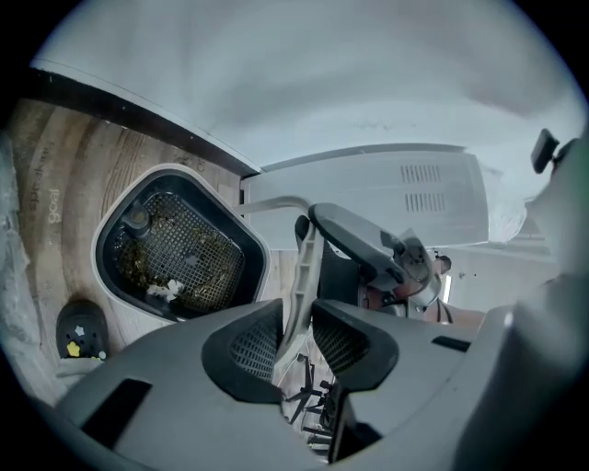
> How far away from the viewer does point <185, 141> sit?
24.5 cm
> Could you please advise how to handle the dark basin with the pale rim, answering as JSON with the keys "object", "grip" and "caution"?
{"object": "dark basin with pale rim", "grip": "hold the pale handle securely", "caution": "keep it level and move slowly so the debris inside does not spill"}
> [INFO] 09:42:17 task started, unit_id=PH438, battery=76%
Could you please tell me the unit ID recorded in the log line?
PH438
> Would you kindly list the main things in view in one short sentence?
In view are a dark basin with a pale rim and bits of debris inside, a dark clog with charms, a white panel with vent slots, a wood-look floor and parts of the gripper.
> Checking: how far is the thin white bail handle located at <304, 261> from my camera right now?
10.6 cm
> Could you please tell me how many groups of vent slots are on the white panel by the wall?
Two groups
